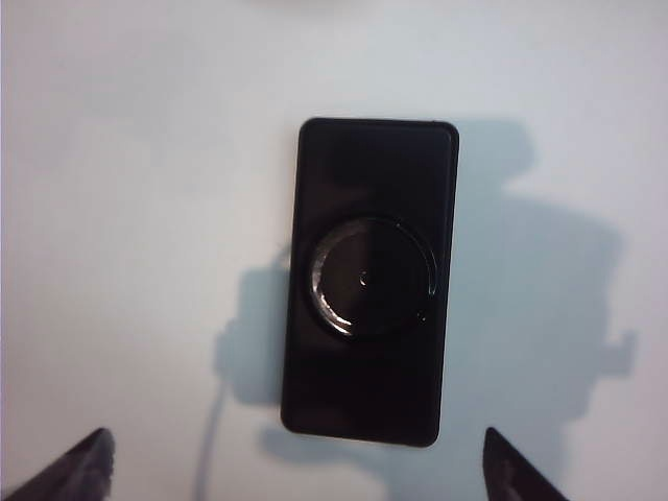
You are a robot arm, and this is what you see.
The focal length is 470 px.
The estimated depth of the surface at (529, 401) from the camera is 22 centimeters.
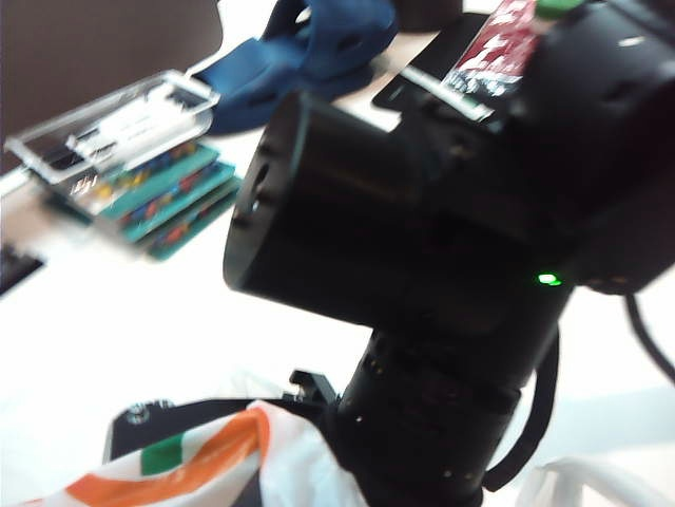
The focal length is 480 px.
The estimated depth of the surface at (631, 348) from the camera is 34 centimeters.
